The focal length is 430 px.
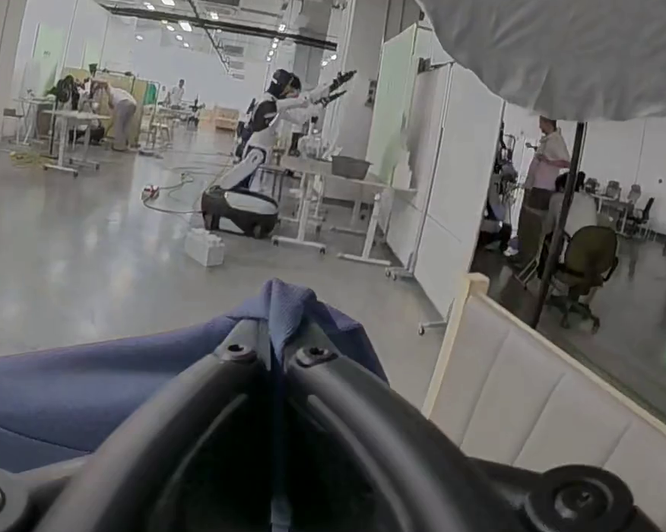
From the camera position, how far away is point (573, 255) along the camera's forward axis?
298.3cm

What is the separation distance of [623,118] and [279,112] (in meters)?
3.623

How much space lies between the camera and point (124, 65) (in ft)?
19.124

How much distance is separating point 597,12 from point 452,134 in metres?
2.446

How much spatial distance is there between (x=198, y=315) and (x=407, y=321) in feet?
4.362

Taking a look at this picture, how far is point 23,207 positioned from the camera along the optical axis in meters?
3.172

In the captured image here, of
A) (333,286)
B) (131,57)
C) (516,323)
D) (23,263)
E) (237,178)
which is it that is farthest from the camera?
(131,57)

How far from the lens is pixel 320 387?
0.088m

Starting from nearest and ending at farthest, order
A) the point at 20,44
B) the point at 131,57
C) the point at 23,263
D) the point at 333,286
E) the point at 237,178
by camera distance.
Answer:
the point at 23,263
the point at 333,286
the point at 237,178
the point at 20,44
the point at 131,57

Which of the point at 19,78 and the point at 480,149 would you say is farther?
the point at 19,78

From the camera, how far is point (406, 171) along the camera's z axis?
3632mm

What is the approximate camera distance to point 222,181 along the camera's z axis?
387.9cm

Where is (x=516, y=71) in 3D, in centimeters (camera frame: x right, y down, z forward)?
(43.2, -41.3, 85.9)

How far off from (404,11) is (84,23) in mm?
5195

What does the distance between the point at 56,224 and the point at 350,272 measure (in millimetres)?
2477

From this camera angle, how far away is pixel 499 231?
4.988 m

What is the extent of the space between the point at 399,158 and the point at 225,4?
4.690 meters

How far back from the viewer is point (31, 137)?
5.199 meters

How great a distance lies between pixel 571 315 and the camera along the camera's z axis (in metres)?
3.461

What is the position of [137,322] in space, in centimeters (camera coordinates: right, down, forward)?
(-100.2, 34.1, 213.7)

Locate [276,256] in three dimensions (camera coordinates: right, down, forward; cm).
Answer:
(-47.1, -7.4, 362.0)

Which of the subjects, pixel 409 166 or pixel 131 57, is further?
pixel 131 57

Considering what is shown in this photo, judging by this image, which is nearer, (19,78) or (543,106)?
(543,106)
